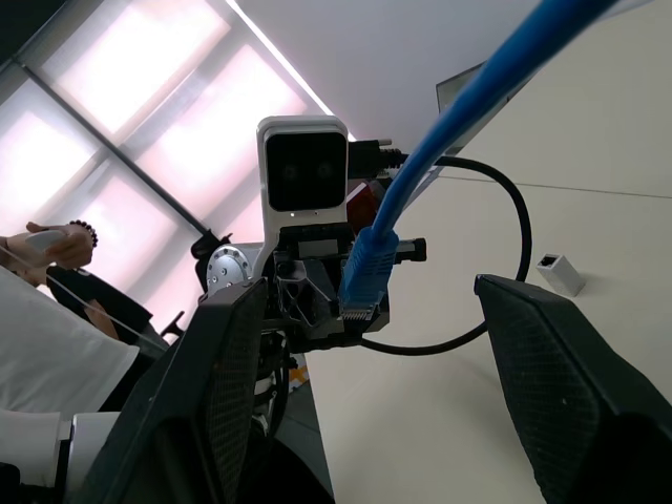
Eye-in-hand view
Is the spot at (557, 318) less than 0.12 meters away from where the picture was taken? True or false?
True.

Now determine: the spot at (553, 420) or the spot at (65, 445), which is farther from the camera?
The spot at (65, 445).

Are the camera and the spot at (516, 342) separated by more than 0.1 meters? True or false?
False.

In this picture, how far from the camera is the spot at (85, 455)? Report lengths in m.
0.274 meters.

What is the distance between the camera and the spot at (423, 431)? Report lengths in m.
0.346 meters.

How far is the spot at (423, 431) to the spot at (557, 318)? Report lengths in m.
0.311 meters.

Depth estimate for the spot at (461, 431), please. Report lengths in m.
0.317 meters.

